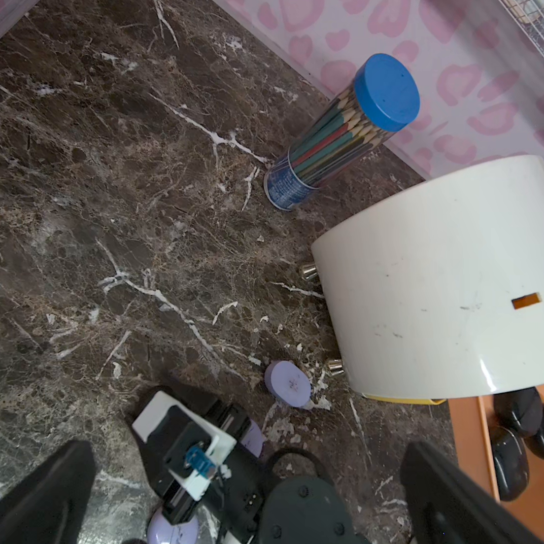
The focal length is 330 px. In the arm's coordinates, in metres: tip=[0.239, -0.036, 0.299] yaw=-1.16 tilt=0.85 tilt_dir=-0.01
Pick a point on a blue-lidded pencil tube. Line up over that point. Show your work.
Blue-lidded pencil tube: pixel (374, 107)
Spot straight below the gripper: (132, 398)
Error right in the picture ≈ 0.162 m
Error up in the picture ≈ 0.234 m
Picture right, in the arm's axes = (cos(yaw), sin(yaw)) = (cos(-1.16), sin(-1.16)) = (0.399, -0.917)
Picture up, in the arm's axes = (-sin(yaw), cos(yaw)) = (0.917, 0.399)
Move = error right × picture right + error up × picture up = 0.162 × (0.399, -0.917) + 0.234 × (0.917, 0.399) = (0.279, -0.055) m
Target = tip + move = (0.239, -0.036) + (0.279, -0.055) = (0.518, -0.091) m
Length of the move = √(0.279² + (-0.055)²) = 0.284 m
Lined up already (within 0.02 m)? 0.284 ≥ 0.02, so no
